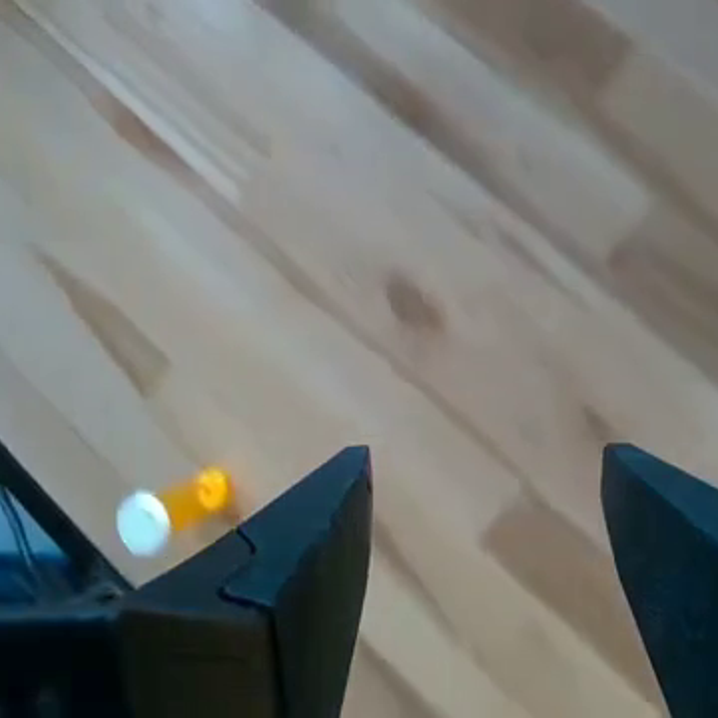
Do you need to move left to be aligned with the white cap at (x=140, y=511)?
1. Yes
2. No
1. Yes
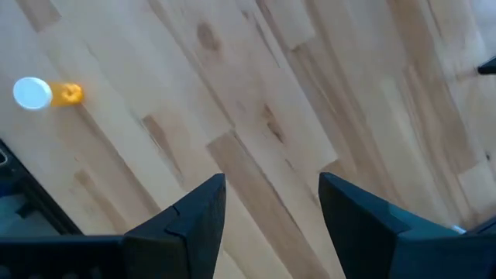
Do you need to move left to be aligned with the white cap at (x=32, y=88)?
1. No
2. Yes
2. Yes
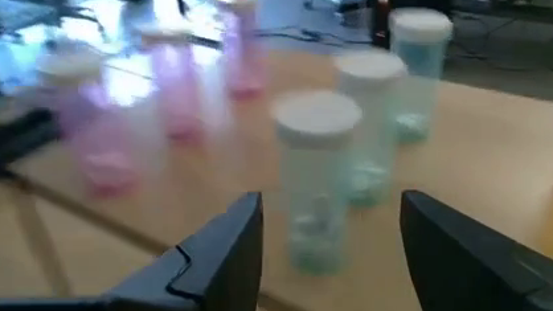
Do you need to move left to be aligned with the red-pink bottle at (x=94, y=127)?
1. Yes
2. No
1. Yes
